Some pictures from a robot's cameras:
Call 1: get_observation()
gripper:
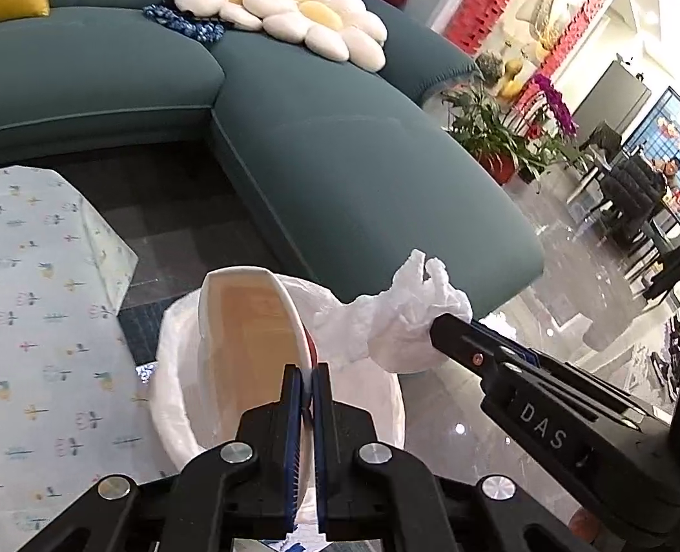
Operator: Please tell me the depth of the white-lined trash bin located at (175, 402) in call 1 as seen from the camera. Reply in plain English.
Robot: The white-lined trash bin located at (175, 402) in call 1 has a depth from the camera of 269 mm.
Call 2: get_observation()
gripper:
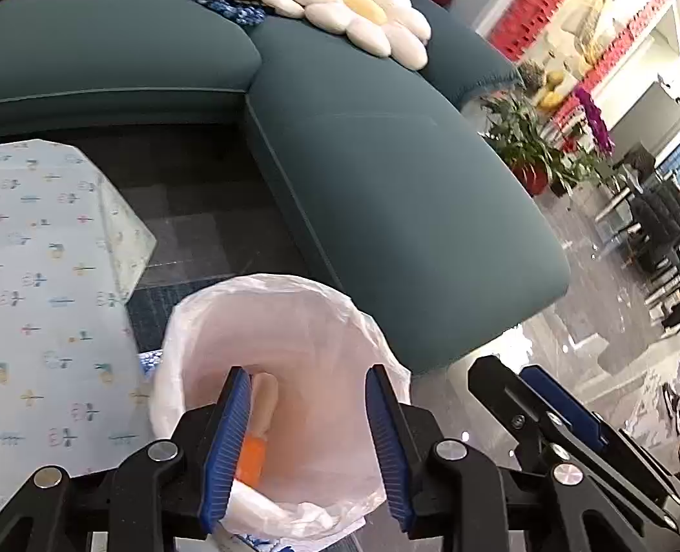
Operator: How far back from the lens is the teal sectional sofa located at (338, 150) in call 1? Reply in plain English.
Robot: From where the picture was taken, the teal sectional sofa located at (338, 150) in call 1 is about 778 mm away.
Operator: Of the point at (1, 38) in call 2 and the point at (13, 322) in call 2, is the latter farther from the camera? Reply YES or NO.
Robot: NO
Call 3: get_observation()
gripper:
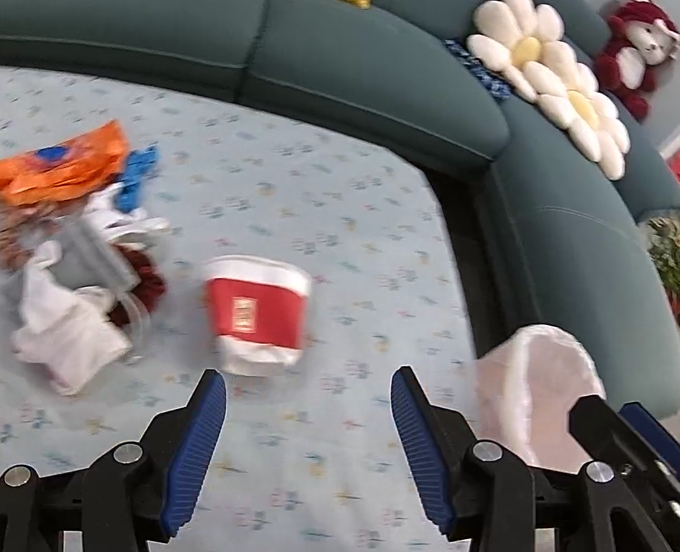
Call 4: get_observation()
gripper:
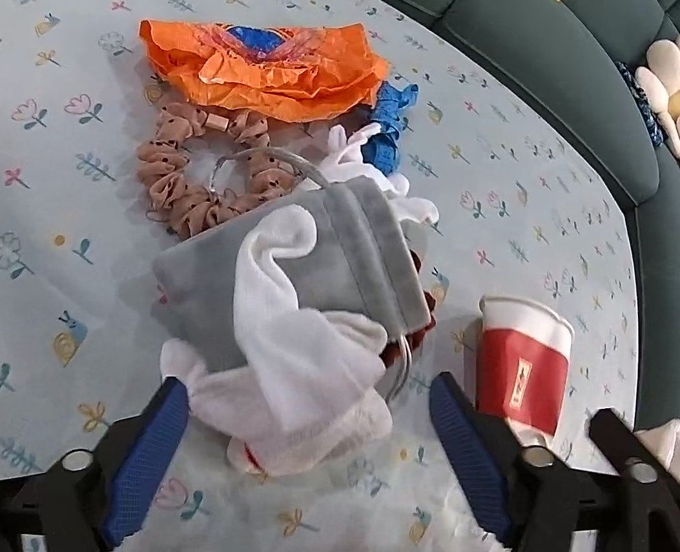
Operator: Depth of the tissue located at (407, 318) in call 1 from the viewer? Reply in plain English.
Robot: The camera depth at the tissue located at (407, 318) in call 1 is 207 mm.
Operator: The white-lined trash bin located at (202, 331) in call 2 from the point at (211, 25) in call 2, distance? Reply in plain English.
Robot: The real-world distance between the white-lined trash bin located at (202, 331) in call 2 and the point at (211, 25) in call 2 is approximately 819 mm.
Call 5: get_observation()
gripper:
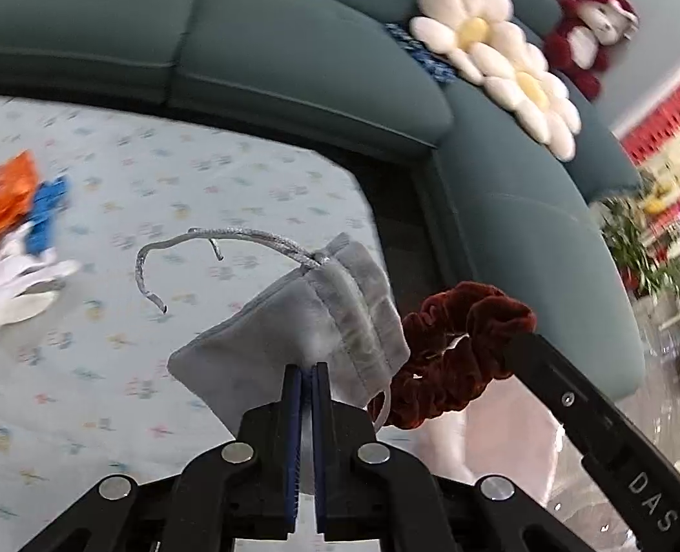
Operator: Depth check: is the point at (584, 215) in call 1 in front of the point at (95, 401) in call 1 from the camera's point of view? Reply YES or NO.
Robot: NO
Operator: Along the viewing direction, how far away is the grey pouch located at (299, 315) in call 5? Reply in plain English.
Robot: The grey pouch located at (299, 315) in call 5 has a depth from the camera of 116 mm.
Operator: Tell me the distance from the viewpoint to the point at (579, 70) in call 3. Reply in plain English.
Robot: The camera depth at the point at (579, 70) in call 3 is 1213 mm.
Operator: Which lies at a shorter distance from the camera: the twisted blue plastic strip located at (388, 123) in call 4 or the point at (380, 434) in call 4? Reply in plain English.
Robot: Between the twisted blue plastic strip located at (388, 123) in call 4 and the point at (380, 434) in call 4, the one that comes first in depth is the point at (380, 434) in call 4.
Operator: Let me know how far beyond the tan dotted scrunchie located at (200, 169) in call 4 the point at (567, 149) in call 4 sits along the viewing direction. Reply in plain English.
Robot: The offset in depth of the point at (567, 149) in call 4 relative to the tan dotted scrunchie located at (200, 169) in call 4 is 196 mm.
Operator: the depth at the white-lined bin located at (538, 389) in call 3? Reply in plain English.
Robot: The z-distance from the camera to the white-lined bin located at (538, 389) in call 3 is 536 mm.
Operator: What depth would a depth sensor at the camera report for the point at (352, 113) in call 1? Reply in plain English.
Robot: The point at (352, 113) in call 1 is at a depth of 899 mm.
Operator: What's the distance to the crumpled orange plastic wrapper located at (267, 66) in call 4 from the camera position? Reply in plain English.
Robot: Measured from the camera, the crumpled orange plastic wrapper located at (267, 66) in call 4 is 195 mm away.
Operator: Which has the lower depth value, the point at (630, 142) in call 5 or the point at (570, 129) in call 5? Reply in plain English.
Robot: Comparing the point at (630, 142) in call 5 with the point at (570, 129) in call 5, the nearer to the camera is the point at (570, 129) in call 5.
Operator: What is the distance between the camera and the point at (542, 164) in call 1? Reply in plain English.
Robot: The point at (542, 164) in call 1 is at a depth of 2309 mm.
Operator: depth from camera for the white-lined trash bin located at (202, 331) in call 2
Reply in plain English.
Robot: The white-lined trash bin located at (202, 331) in call 2 appears at a camera distance of 352 mm.
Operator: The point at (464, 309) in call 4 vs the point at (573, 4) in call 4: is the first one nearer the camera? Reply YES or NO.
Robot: YES
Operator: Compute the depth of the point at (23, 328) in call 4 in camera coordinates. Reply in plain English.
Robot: The z-distance from the camera to the point at (23, 328) in call 4 is 125 mm.
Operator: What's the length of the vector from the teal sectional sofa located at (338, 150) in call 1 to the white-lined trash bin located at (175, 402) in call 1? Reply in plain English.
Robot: A string stretched from the teal sectional sofa located at (338, 150) in call 1 to the white-lined trash bin located at (175, 402) in call 1 would measure 629 mm.
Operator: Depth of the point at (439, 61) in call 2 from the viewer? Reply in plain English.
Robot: The range from the camera to the point at (439, 61) in call 2 is 1254 mm.
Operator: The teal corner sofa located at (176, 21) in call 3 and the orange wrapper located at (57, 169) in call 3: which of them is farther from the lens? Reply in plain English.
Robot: Out of the teal corner sofa located at (176, 21) in call 3 and the orange wrapper located at (57, 169) in call 3, the one further from the camera is the teal corner sofa.
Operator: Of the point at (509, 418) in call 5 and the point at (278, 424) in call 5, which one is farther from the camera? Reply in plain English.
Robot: Of the point at (278, 424) in call 5 and the point at (509, 418) in call 5, the one farther from the camera is the point at (509, 418) in call 5.
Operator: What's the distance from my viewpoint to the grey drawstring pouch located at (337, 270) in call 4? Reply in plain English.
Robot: The range from the camera to the grey drawstring pouch located at (337, 270) in call 4 is 146 mm.
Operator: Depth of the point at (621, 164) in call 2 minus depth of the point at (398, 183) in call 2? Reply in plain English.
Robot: Relative to the camera, the point at (621, 164) in call 2 is deeper than the point at (398, 183) in call 2 by 2810 mm.
